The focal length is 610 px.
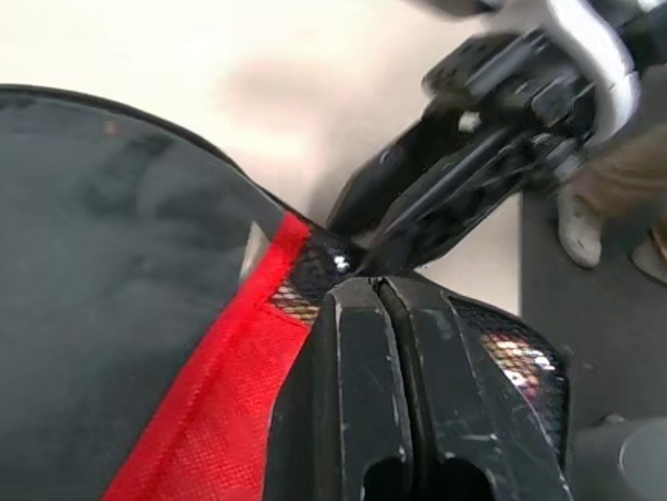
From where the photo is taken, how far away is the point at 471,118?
0.687 feet

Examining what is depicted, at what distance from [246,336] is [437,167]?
0.083 metres

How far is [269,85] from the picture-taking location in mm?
339

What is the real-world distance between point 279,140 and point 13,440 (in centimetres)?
18.7

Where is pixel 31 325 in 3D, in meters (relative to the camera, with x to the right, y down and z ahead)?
(-0.092, 0.023, 0.184)

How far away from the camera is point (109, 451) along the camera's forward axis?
16.3 cm

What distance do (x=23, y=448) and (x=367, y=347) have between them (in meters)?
0.131

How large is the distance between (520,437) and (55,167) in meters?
0.206

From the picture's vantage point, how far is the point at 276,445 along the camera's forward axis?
69mm

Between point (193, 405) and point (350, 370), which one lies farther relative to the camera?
point (193, 405)

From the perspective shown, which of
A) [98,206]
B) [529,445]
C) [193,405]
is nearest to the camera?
[529,445]

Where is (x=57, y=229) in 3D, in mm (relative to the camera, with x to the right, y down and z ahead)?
(-95, -7, 208)

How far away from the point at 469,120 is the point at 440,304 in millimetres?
144

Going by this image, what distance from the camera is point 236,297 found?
0.200 metres

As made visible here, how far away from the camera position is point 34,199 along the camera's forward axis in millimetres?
212

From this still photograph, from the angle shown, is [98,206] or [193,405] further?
[98,206]

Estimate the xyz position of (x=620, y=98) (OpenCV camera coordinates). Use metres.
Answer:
(0.094, -0.050, 0.199)

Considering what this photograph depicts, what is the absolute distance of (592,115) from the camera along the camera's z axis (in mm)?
203

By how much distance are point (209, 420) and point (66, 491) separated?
0.040 meters

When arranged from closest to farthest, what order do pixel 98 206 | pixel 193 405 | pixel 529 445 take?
pixel 529 445, pixel 193 405, pixel 98 206

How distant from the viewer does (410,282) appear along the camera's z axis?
0.294 feet

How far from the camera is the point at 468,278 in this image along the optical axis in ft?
0.883

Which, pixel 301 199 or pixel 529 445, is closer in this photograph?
pixel 529 445
